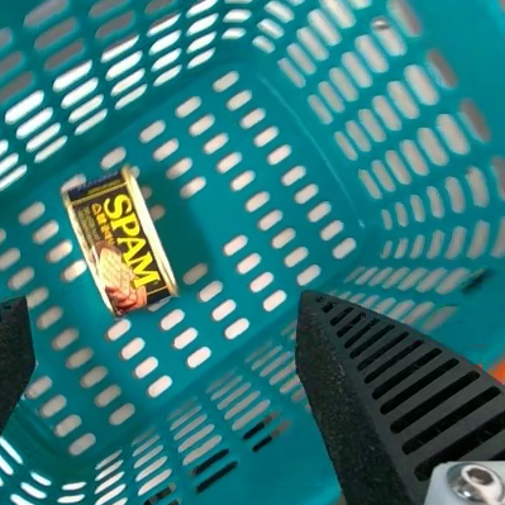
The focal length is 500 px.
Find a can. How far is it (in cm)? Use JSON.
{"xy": [113, 224], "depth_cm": 33.0}
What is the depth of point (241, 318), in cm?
39.0
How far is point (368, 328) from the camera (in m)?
0.112
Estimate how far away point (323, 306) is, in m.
0.124
